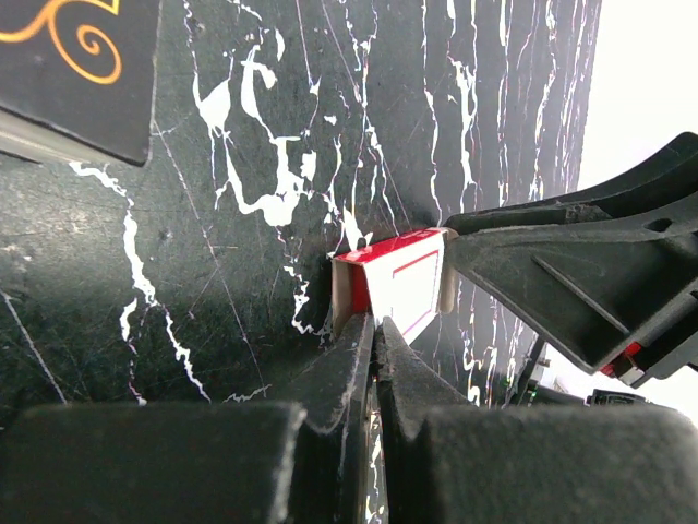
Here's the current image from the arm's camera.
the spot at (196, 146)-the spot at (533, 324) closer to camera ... spot at (196, 146)
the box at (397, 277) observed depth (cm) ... 16
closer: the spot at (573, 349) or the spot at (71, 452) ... spot at (71, 452)
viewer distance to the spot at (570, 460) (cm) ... 3
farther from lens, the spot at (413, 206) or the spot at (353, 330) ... spot at (413, 206)
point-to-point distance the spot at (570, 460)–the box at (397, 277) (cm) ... 13
